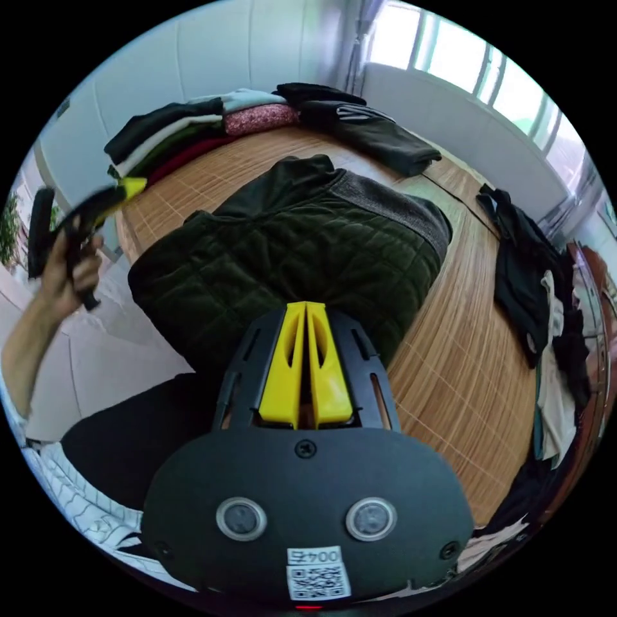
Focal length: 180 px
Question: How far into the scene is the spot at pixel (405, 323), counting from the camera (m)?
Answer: Roughly 0.191 metres.

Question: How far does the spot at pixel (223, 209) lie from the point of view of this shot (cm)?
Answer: Roughly 23.8 centimetres.

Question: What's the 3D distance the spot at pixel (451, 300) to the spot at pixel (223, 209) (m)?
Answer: Roughly 0.447 metres.

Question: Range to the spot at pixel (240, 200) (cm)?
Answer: Roughly 24.8 centimetres.

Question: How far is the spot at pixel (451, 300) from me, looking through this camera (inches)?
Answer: Roughly 11.6 inches.

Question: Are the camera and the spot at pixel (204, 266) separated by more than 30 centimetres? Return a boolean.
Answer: False

